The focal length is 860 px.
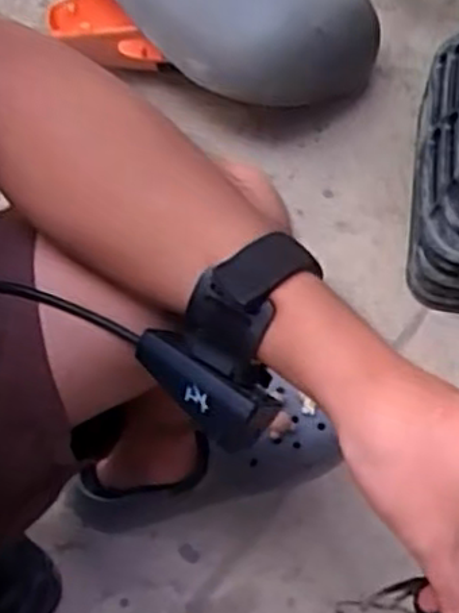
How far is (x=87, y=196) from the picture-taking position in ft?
1.227

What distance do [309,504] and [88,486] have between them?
20.8 centimetres

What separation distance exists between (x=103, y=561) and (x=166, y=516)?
0.070 metres

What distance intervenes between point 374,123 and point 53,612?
0.631m

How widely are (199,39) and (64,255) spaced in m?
0.514

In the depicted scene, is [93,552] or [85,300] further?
[93,552]

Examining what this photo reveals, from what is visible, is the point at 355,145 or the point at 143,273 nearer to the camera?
the point at 143,273

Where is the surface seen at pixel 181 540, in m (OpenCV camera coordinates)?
(-0.045, 0.221, 0.803)

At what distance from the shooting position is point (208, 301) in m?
0.363

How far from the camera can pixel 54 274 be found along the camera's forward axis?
1.417 ft

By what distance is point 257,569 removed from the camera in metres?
0.789

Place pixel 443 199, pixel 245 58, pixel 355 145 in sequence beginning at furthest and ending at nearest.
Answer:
pixel 355 145, pixel 245 58, pixel 443 199

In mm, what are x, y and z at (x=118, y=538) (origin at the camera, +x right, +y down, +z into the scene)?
(-104, 218, 806)

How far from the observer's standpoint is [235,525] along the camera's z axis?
80.7 centimetres

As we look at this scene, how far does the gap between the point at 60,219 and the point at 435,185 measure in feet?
1.588

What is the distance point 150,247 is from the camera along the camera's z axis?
14.66 inches

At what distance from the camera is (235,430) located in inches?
15.43

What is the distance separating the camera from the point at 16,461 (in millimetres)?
486

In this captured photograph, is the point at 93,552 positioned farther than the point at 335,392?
Yes

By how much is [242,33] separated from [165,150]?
0.522 metres

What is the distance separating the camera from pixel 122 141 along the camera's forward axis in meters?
0.374

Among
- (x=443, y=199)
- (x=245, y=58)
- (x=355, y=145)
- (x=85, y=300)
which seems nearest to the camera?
(x=85, y=300)

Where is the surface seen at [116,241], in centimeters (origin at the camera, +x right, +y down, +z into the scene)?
(-4.9, -2.8, 37.6)
